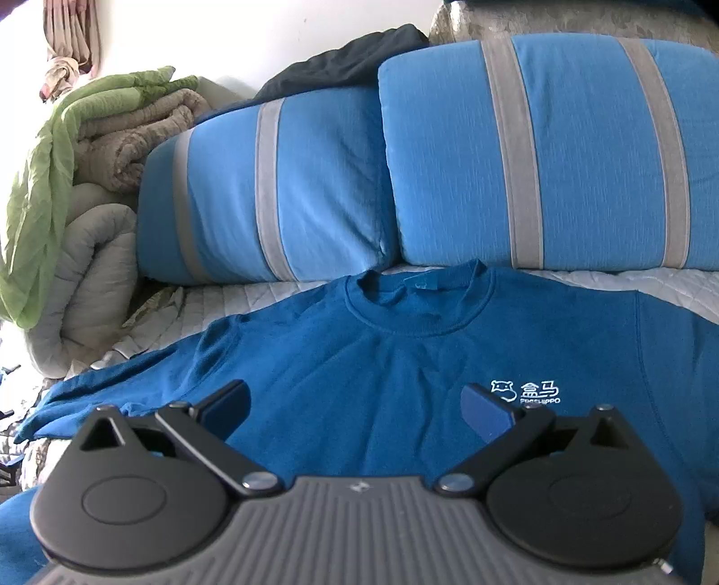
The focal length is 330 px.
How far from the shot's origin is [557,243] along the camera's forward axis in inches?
14.28

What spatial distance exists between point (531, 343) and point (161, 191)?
2.282 ft

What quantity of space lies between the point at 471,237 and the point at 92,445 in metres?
0.436

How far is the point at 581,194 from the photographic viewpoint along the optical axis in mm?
325

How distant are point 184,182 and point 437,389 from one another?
1.892ft

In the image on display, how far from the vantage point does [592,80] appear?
27.0 centimetres

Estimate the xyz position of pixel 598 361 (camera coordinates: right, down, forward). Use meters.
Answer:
(0.212, 0.050, 0.237)

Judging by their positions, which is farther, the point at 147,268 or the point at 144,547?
the point at 147,268

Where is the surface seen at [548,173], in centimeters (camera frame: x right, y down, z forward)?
(23.1, -15.8, 33.7)

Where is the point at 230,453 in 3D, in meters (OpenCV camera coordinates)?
(-0.028, 0.033, 0.066)

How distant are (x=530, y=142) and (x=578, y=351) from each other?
0.253 metres

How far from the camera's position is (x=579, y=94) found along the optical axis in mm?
284

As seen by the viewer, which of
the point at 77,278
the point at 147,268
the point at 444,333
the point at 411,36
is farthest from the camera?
the point at 147,268

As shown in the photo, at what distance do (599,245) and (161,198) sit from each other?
0.758 meters

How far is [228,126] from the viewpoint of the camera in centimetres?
50.8

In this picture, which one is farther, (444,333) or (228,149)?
(228,149)

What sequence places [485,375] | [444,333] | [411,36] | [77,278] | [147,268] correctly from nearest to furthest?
[485,375] < [444,333] < [411,36] < [77,278] < [147,268]

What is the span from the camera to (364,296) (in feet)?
1.383

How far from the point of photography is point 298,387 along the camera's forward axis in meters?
0.313

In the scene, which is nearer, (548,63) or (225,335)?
(548,63)

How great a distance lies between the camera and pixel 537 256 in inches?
15.11

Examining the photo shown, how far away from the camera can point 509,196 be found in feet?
1.216

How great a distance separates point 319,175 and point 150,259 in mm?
433
